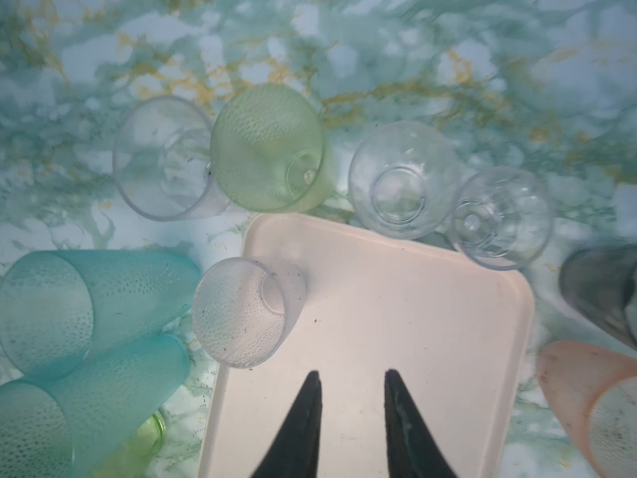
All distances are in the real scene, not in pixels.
Now find how far the point at column 403, row 79 is from the point at column 76, row 271. Measured point to point, the point at column 76, row 271 and the point at column 403, row 79 are 11in apart.
How far apart, point to point, are the point at column 495, row 349 and the point at column 425, row 381? The straight-line distance between the point at column 495, row 349 and the point at column 425, row 381 is 3in.
What's the depth of the point at column 403, row 79 in this frame? From the viewpoint of this photo, the point at column 403, row 79 is 10in away.
How far is the point at column 76, row 271 from where the picture was taken? The z-distance from the camera to the point at column 76, row 271 is 8in.
distance from camera to the point at column 66, row 199? The distance from the camera to the point at column 66, row 199 is 14in.
how far apart the point at column 434, row 275 and the point at column 436, row 68 The point at column 434, row 275 and the point at column 436, row 68 sit about 7in from each other.
